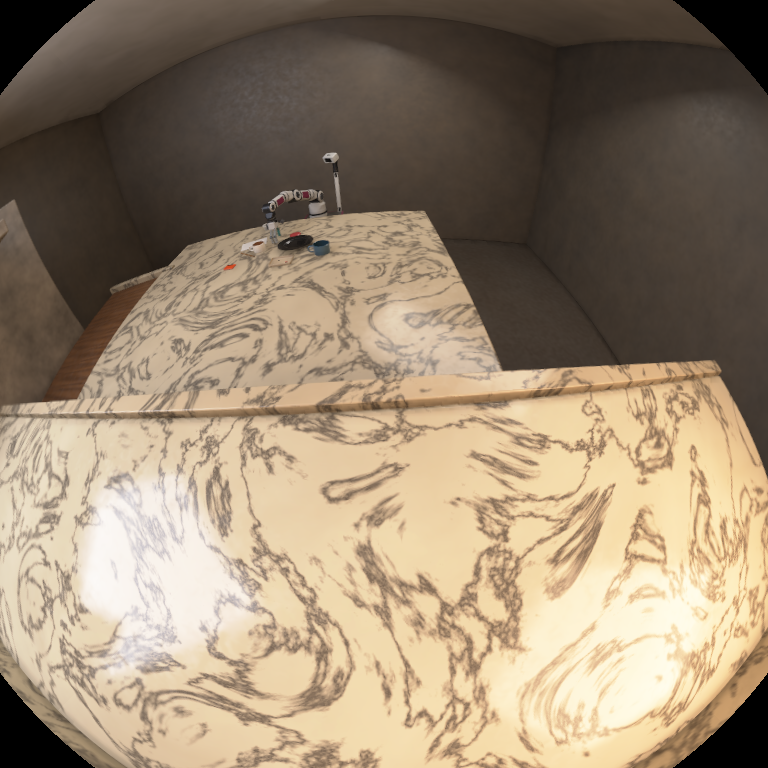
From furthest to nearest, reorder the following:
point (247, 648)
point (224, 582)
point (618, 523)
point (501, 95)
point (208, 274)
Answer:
point (501, 95)
point (208, 274)
point (618, 523)
point (224, 582)
point (247, 648)

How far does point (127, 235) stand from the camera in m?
2.563

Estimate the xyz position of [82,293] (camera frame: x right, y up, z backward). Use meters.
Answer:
(-3.562, 1.069, -1.957)

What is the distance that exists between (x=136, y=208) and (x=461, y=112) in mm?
4394

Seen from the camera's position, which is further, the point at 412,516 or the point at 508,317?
the point at 508,317

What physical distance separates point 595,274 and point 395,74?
2.986 meters

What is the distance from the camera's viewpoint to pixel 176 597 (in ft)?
1.078

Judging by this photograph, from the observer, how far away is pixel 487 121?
220.2 centimetres

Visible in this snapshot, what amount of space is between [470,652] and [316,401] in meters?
0.540

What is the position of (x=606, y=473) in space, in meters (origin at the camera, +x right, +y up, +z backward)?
(0.464, -0.187, -0.459)

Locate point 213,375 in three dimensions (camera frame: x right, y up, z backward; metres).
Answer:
(-0.659, 0.033, -0.988)

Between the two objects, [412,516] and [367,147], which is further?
[367,147]

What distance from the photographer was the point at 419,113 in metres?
2.182

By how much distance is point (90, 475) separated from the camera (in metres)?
0.458

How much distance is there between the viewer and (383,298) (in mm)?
1233

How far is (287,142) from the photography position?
2.347 metres

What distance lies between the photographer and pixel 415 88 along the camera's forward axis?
1.930 m

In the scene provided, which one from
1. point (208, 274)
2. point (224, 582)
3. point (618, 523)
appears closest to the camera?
point (224, 582)

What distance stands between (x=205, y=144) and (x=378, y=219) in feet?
8.701

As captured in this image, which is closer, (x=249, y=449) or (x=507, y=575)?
(x=507, y=575)

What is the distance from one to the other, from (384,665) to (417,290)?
4.281 feet

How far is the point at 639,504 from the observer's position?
0.404 metres

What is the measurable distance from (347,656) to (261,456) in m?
0.395
